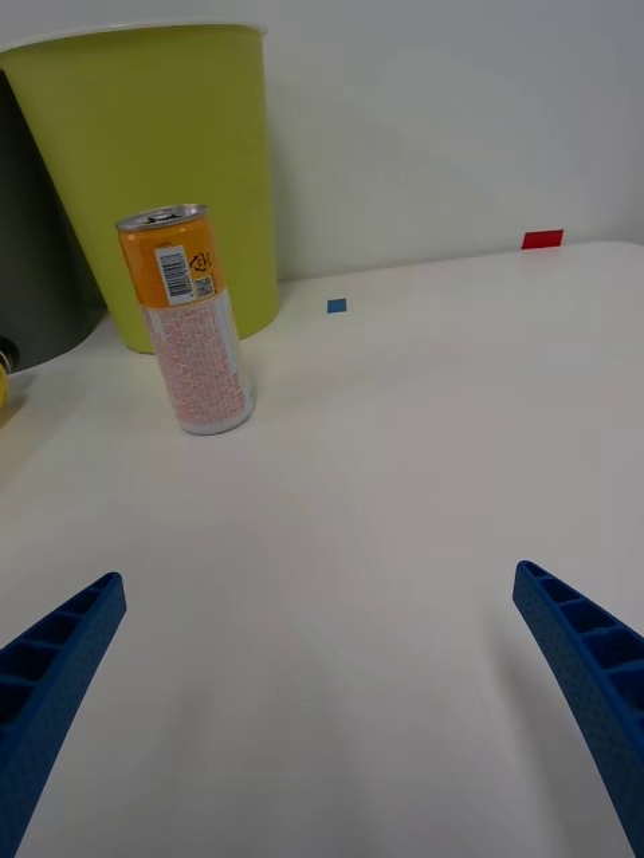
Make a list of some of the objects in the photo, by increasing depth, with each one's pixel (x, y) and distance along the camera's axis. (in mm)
- orange and white can: [173, 264], 281 mm
- yellow-green bin: [122, 122], 359 mm
- dark gray bin: [51, 300], 484 mm
- blue tape piece: [334, 306], 518 mm
- red tape piece: [538, 239], 597 mm

